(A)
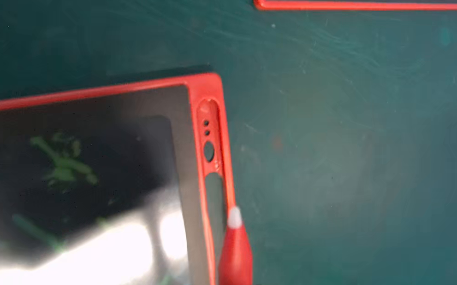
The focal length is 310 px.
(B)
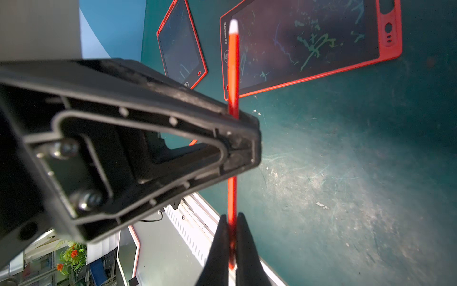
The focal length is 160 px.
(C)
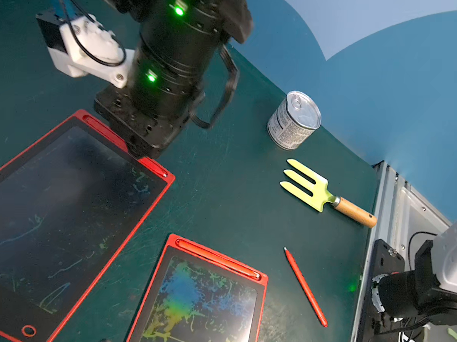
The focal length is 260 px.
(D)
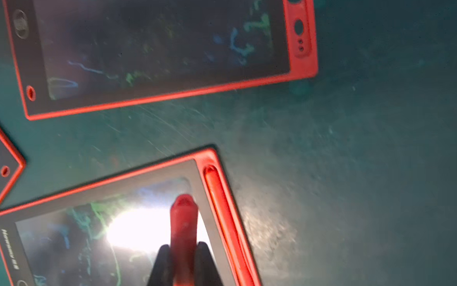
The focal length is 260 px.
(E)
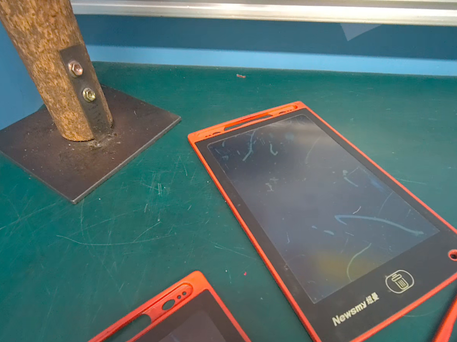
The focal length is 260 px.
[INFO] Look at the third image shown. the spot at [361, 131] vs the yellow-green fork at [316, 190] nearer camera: The yellow-green fork at [316, 190].
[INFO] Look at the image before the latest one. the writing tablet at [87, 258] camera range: 21.1 centimetres.
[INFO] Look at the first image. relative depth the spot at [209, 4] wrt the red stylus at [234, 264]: 3.1 centimetres.
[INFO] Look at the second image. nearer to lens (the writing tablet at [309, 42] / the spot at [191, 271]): The writing tablet at [309, 42].
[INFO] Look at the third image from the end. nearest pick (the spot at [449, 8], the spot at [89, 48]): The spot at [89, 48].
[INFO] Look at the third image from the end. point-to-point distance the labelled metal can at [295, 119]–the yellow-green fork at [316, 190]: 12.1 centimetres.
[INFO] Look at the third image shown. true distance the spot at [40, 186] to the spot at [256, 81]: 38.4 centimetres.
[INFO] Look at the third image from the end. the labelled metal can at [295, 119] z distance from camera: 41.4 centimetres.
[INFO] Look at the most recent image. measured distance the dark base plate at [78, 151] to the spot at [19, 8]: 10.8 centimetres.
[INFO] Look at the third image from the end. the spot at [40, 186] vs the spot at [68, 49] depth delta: 4.4 centimetres.
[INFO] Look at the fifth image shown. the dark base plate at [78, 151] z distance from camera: 25.2 centimetres.
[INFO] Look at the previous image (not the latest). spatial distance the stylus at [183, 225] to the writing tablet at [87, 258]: 16.9 centimetres.
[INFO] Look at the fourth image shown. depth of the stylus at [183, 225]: 9.3 centimetres.
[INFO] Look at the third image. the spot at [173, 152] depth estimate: 36.5 centimetres.
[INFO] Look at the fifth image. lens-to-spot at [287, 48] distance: 37.0 centimetres.
